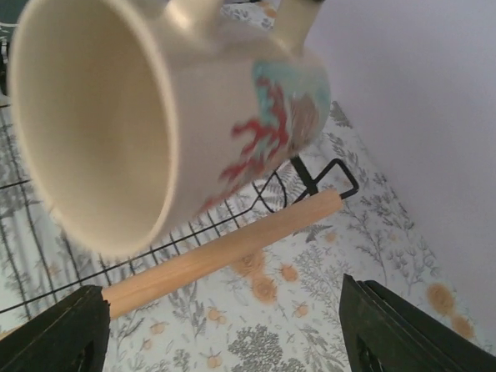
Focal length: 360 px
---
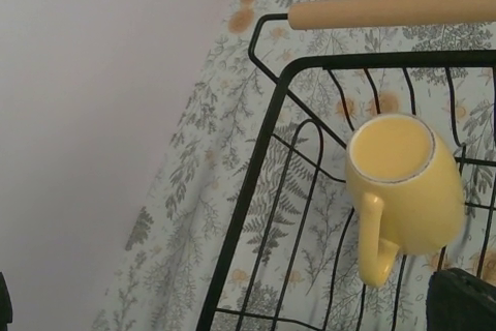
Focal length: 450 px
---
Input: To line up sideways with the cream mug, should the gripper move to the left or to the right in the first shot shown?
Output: Left
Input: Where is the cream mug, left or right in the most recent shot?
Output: Right
